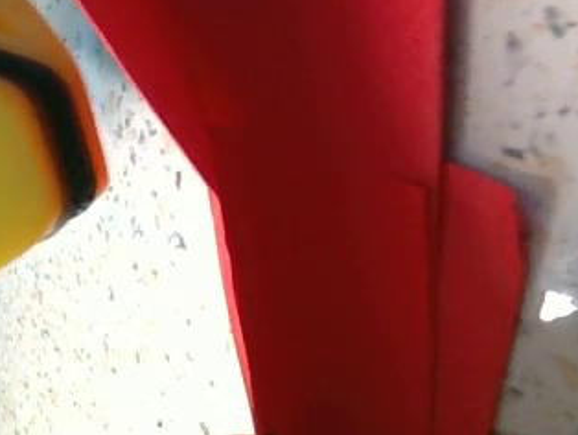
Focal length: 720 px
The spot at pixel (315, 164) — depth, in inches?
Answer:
Estimated at 3 in.
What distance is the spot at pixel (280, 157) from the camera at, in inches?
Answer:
It's about 3 in away.
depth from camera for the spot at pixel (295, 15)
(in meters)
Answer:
I'd say 0.08 m.
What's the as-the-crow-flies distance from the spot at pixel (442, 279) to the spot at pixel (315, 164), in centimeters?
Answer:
approx 2 cm
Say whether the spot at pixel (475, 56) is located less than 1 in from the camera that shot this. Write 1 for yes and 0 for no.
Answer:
0
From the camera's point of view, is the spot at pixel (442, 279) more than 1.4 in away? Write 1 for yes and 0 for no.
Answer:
1
